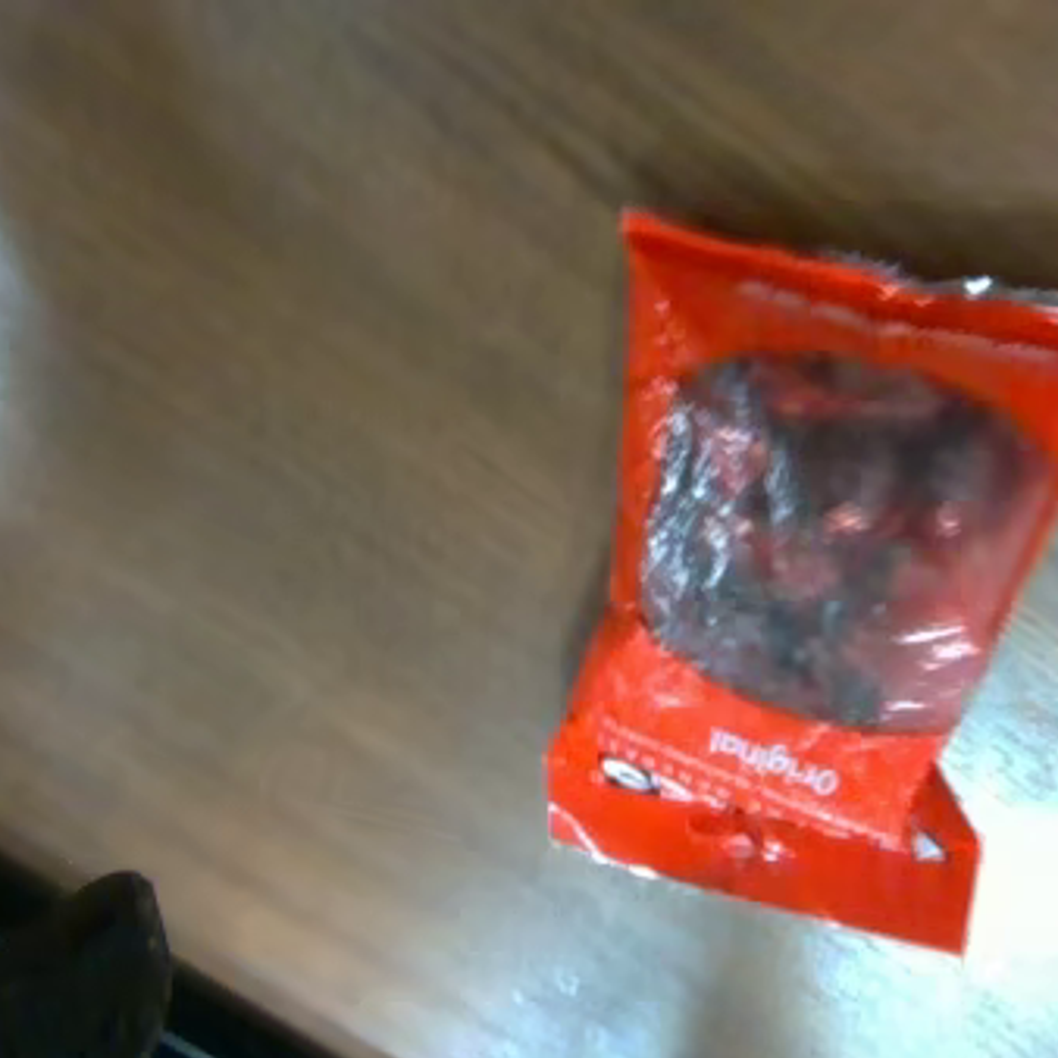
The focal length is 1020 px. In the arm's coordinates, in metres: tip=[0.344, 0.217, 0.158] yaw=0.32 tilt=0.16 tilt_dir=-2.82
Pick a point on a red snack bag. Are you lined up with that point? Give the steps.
Red snack bag: pixel (871, 408)
Spot straight below the gripper: (757, 468)
Gap right in the picture ~ 0.022 m
Gap up in the picture ~ 0.014 m
Picture right, in the arm's axes = (cos(yaw), sin(yaw)) = (cos(0.32), sin(0.32)) = (0.949, 0.315)
Picture up, in the arm's axes = (-sin(yaw), cos(yaw)) = (-0.315, 0.949)
Move = gap right * picture right + gap up * picture up = 0.022 * (0.949, 0.315) + 0.014 * (-0.315, 0.949) = (0.016, 0.020) m
New position = tip + move = (0.344, 0.217) + (0.016, 0.020) = (0.360, 0.237) m
Distance to move = sqrt(0.016**2 + 0.020**2) = 0.026 m
Lined up (within 0.02 m)? 0.026 >= 0.02, so no
